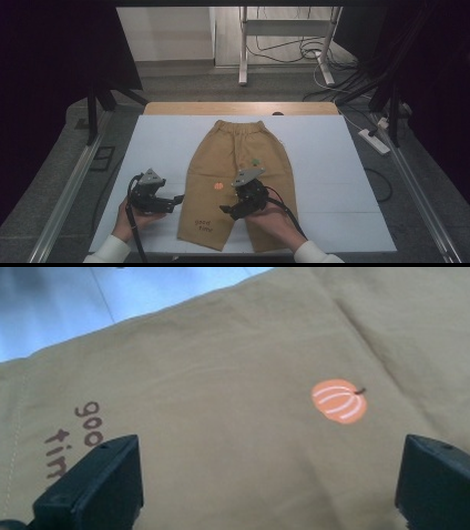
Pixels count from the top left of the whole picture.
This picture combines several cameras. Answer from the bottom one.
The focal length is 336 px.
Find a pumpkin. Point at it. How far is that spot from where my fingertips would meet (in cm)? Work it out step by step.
Where the fingertips would meet: pixel (264, 453), depth ≈ 11.2 cm
Pumpkin: pixel (338, 401), depth ≈ 16.7 cm
Forward = object depth - fingertip depth = 16.7 - 11.2 = 5.5 cm
Right of the fingertips ≈ 4.1 cm
Down from the fingertips ≈ -2.3 cm
Distance = √(forward² + right² + down²) = √(5.5² + 4.1² + (-2.3)²) = 7.2 cm
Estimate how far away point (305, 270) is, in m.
0.22
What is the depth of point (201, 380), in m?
0.18
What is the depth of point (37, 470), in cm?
15.8
